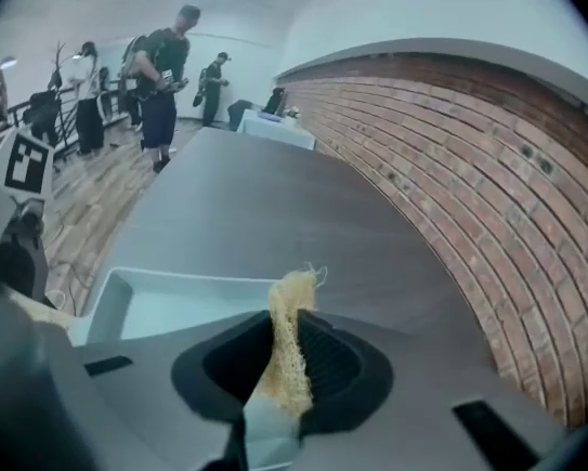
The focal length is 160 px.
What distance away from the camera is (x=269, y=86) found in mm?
2758

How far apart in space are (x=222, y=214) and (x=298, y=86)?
7.921ft

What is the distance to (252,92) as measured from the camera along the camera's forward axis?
2800 mm

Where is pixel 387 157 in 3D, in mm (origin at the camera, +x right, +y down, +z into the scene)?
(432, -355, 661)

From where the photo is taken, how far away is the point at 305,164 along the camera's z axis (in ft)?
1.962

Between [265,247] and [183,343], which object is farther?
[265,247]

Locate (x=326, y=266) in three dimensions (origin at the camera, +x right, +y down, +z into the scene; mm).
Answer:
(53, 51, 261)

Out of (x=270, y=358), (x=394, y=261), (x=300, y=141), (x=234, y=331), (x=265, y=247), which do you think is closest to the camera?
(x=234, y=331)

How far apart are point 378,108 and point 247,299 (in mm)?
1022

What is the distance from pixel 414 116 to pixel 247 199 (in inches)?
30.11

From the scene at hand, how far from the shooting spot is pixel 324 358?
7.6cm

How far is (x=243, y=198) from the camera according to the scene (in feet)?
1.029

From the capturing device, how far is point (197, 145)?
438 millimetres

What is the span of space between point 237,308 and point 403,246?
1.436ft

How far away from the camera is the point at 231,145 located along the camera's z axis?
20.07 inches

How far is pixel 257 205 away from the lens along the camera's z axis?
0.314 m

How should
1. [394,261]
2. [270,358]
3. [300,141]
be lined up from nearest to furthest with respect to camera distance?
1. [270,358]
2. [394,261]
3. [300,141]

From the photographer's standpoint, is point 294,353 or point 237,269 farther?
point 237,269

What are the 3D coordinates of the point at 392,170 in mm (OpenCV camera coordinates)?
(435, -282, 637)

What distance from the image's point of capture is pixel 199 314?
0.145m

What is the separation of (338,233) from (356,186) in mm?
362

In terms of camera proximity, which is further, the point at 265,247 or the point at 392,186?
the point at 392,186

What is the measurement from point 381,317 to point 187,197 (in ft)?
1.269
